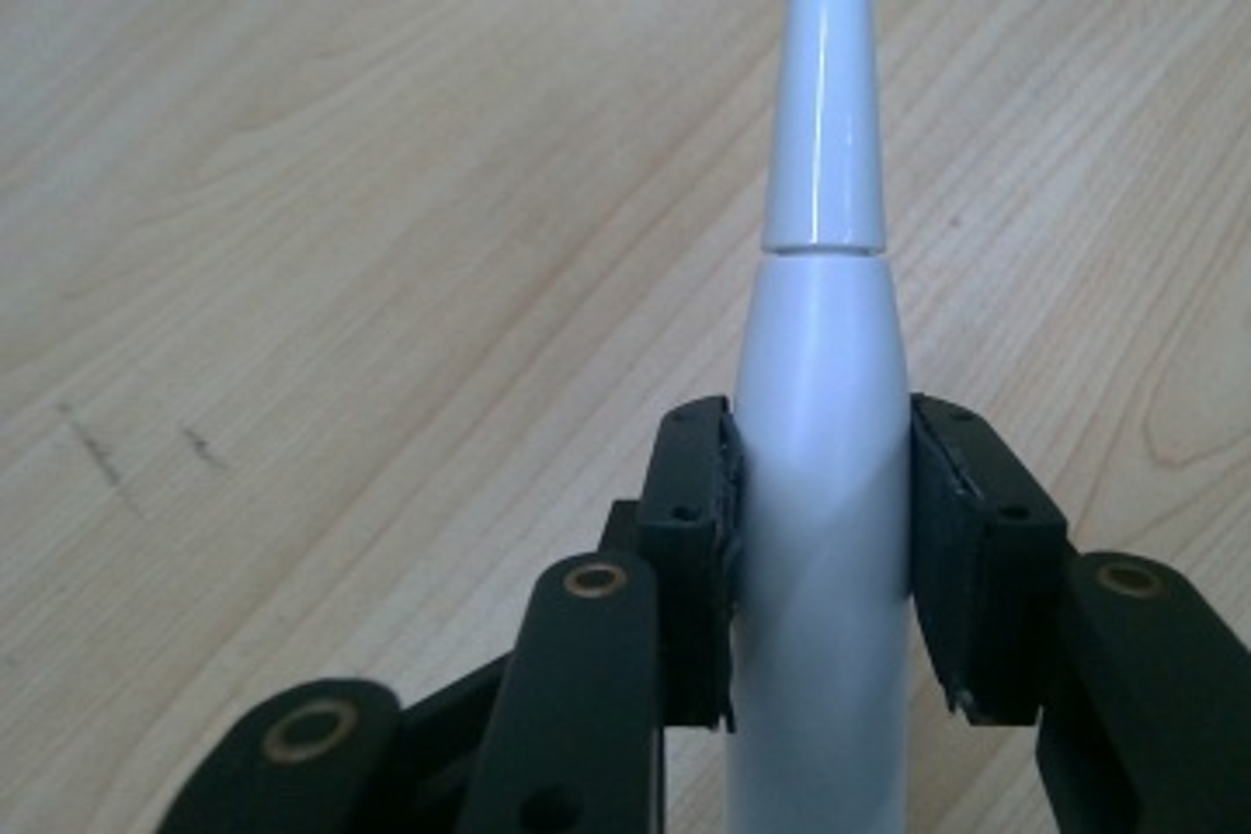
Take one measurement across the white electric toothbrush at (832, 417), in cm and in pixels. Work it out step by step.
Real size: about 2.2 cm
Opposite edges: (735, 416), (909, 418)
Apparent size = sqrt((909 - 735)^2 + (418 - 416)^2) = 174 px
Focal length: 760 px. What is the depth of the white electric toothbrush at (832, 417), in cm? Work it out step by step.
Distance = focal length * real size / apparent size = 760 * 2.2 / 174 = 9.6 cm
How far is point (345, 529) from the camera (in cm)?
17.4
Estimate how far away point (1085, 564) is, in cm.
7.3
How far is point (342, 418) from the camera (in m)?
0.181
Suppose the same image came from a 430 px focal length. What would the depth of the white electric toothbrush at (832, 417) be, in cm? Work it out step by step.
Distance = focal length * real size / apparent size = 430 * 2.2 / 174 = 5.4 cm
